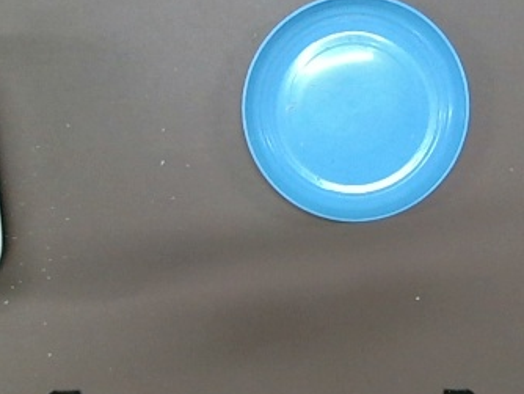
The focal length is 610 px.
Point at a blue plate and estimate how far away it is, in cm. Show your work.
Pixel: (355, 94)
Edges: (242, 107), (468, 107)
Size in the image = 468 - 242 = 226 px
Physical size: about 19.8 cm
Depth = focal length * physical size / size in the image = 610 * 19.8 / 226 = 53.4 cm
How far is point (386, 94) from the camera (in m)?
0.542
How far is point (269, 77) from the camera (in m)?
0.533
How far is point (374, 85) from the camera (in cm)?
54.1
